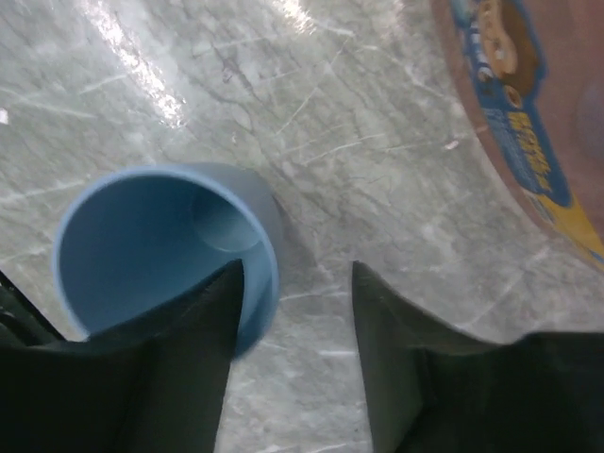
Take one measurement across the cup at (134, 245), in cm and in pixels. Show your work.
Physical span ~ 7.4 cm
Endpoints: (57, 234), (277, 267)
Span in pixels = sqrt((277 - 57)**2 + (267 - 234)**2) = 222 px
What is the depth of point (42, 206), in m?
0.229
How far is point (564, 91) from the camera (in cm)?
20.6
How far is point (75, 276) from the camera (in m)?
0.132
